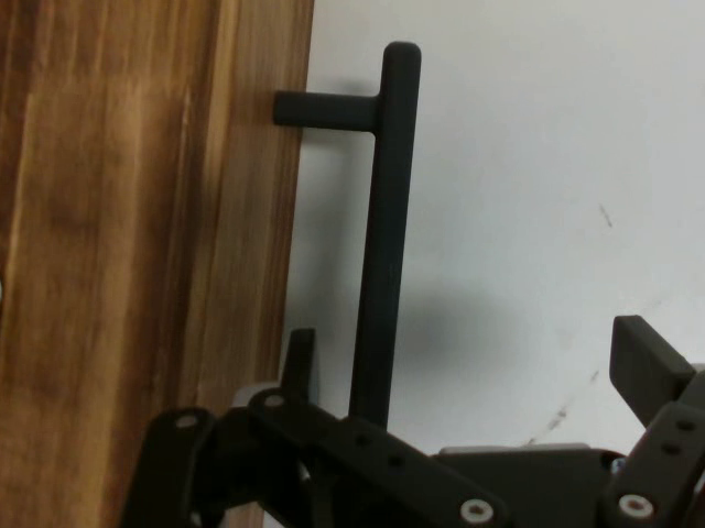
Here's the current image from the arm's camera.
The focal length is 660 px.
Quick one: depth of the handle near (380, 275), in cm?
24.8
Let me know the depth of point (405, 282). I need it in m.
0.307
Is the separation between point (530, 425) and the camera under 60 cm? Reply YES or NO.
YES
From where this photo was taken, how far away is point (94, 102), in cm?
19.2
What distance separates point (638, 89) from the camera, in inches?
11.7
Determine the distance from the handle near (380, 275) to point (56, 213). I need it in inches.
4.4
